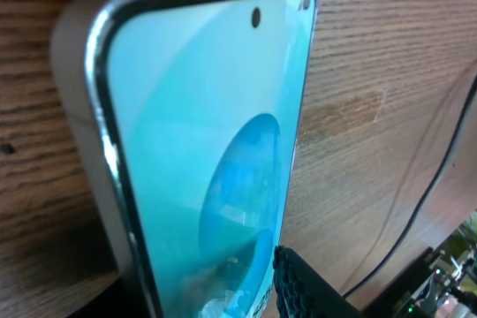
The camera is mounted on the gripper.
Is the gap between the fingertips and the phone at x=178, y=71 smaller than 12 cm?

yes

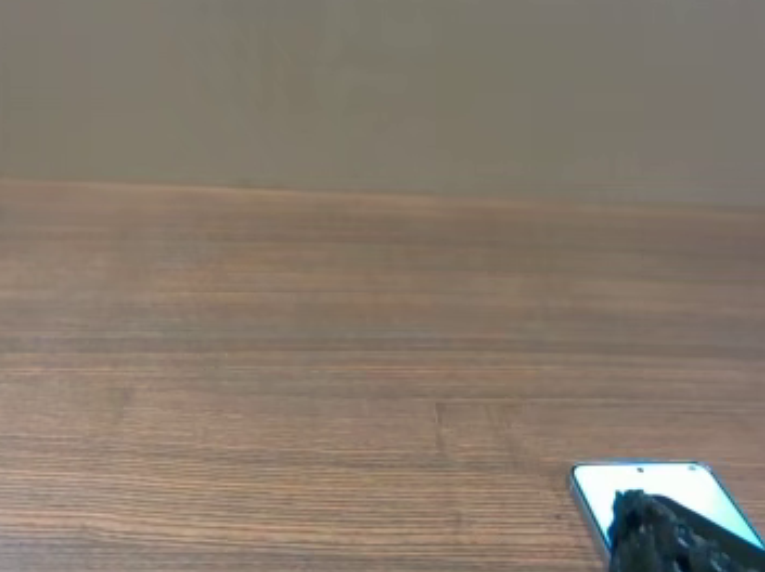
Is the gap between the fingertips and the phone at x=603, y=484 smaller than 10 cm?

no

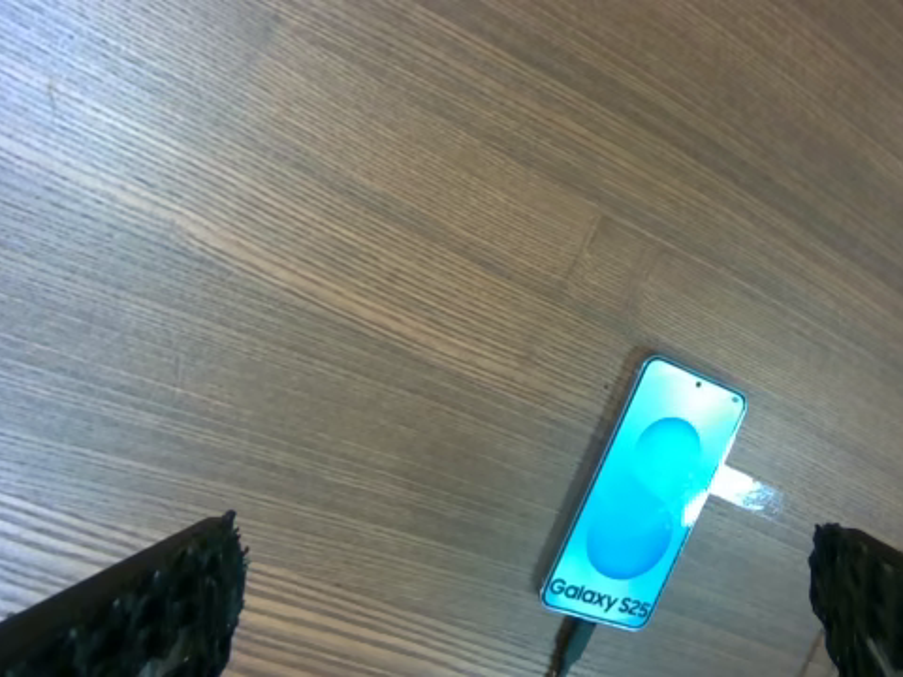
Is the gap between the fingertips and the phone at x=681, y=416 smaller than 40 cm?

yes

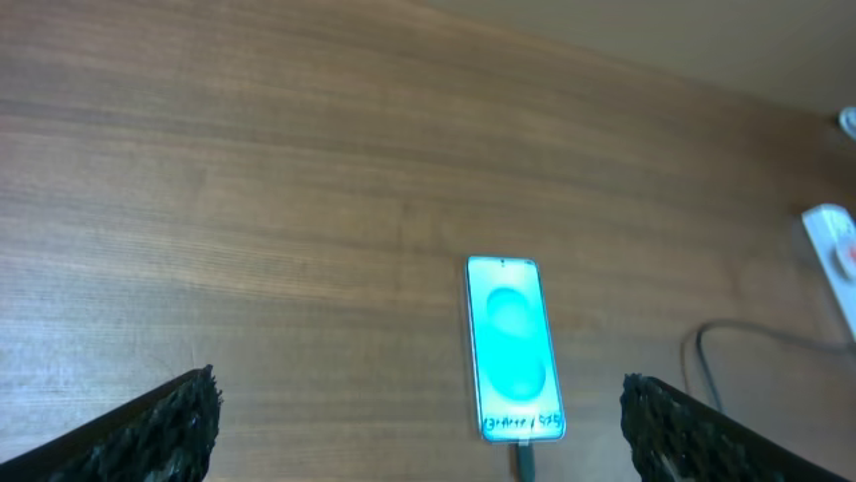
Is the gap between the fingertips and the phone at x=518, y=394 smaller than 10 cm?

no

